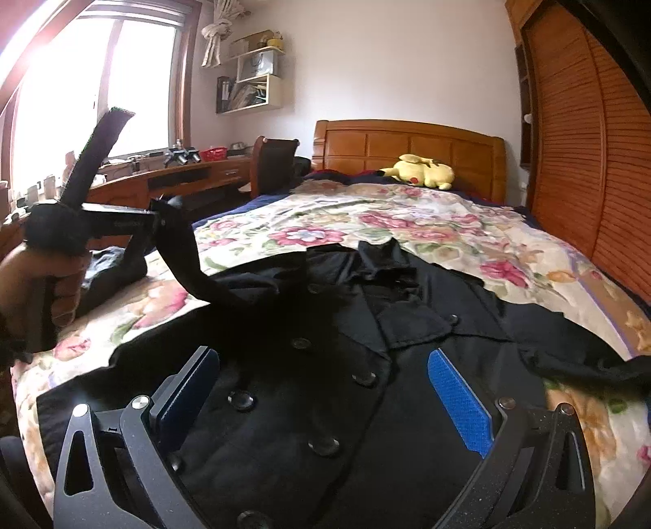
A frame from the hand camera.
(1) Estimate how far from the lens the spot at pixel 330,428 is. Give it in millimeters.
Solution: 183mm from the camera.
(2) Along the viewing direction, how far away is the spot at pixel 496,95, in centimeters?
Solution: Its depth is about 110.4cm.
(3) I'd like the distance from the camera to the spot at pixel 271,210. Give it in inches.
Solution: Looks like 37.5in.
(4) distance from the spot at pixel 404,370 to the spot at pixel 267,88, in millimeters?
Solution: Close to 2049mm.
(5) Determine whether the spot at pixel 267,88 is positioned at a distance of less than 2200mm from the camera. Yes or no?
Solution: Yes.
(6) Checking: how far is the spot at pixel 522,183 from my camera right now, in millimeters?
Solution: Close to 1298mm.
